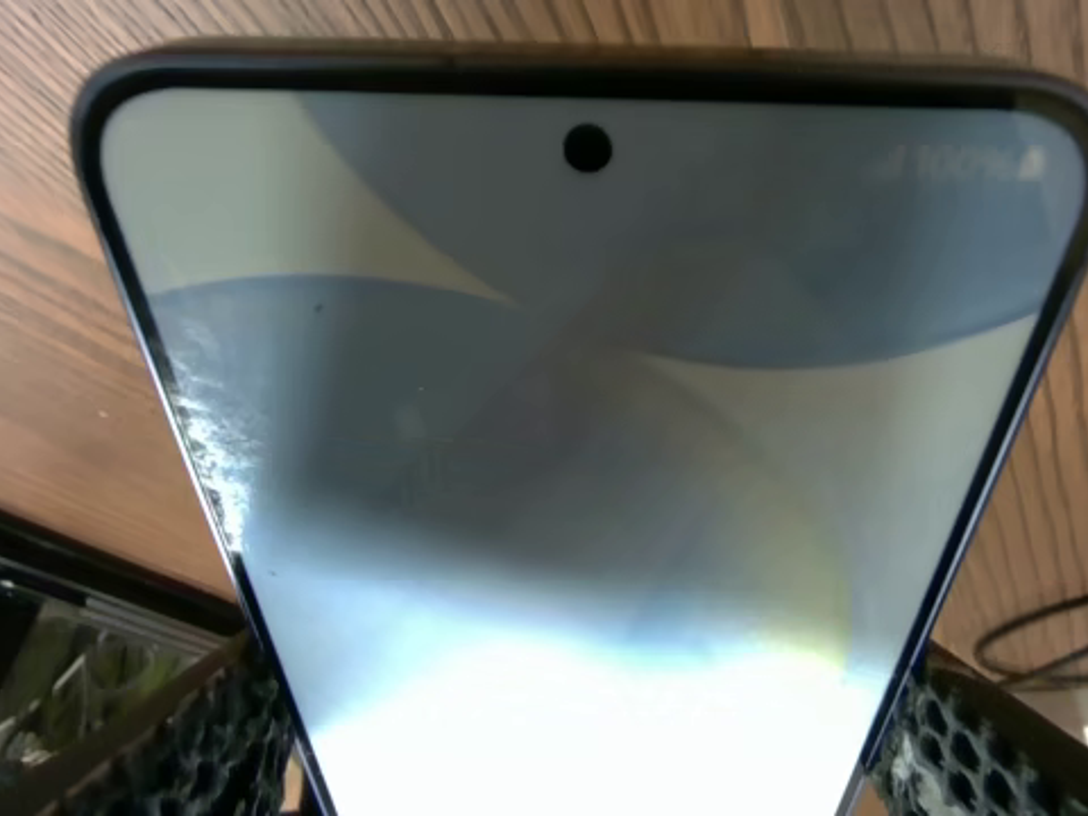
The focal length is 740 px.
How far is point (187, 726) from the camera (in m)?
0.069
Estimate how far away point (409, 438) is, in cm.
7.0
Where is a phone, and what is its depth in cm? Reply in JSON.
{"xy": [595, 316], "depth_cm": 6.3}
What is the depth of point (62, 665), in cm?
115.5
